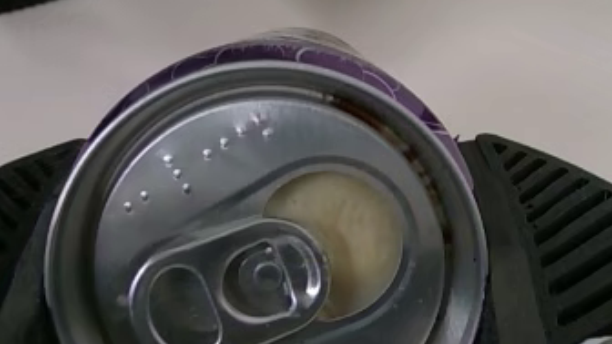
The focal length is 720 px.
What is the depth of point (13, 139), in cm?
31.6
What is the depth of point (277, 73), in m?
0.09
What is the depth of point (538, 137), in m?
0.34
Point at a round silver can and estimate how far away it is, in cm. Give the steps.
Pixel: (265, 281)
Edge pixels: (59, 331), (471, 194)
Span in the image = √((471 − 59)² + (331 − 194)²) = 434 px
Physical span ≈ 5.4 cm
Depth = focal length × physical span / span in the image = 720 × 5.4 / 434 = 9.0 cm
